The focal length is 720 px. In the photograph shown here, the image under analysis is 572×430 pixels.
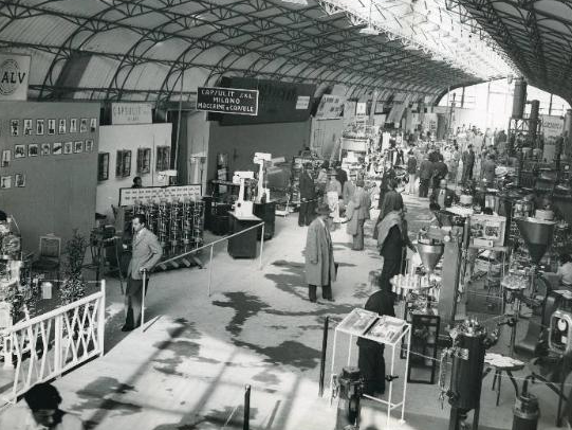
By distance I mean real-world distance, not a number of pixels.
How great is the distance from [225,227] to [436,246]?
9.22m

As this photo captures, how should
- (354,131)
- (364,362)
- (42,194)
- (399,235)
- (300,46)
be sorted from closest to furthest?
1. (364,362)
2. (399,235)
3. (42,194)
4. (300,46)
5. (354,131)

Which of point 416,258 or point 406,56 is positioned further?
point 406,56

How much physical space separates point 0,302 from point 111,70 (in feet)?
37.9

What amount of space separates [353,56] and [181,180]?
13925 millimetres

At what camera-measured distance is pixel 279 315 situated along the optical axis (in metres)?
12.3

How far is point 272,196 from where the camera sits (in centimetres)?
2597

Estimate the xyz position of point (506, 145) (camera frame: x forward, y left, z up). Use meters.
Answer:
(35.57, -10.88, 3.41)

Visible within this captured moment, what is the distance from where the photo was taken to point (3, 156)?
1439 centimetres

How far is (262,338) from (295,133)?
23.1 metres

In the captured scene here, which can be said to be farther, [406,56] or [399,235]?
[406,56]

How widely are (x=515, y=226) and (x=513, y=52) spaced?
449 inches

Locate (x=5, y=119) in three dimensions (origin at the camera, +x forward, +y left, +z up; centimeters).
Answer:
(1431, 550, 188)

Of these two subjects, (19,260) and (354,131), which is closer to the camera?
(19,260)

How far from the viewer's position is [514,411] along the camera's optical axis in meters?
7.41

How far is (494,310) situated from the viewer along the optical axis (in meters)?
13.4

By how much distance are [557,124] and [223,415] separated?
100 feet

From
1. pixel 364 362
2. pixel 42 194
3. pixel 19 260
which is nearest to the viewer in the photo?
pixel 364 362

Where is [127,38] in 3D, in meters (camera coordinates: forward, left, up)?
(19.36, 4.22, 4.68)

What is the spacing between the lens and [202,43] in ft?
75.5

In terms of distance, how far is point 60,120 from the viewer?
52.6 ft

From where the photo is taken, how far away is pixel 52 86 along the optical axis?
1759 centimetres

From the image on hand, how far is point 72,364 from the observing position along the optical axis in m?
9.17
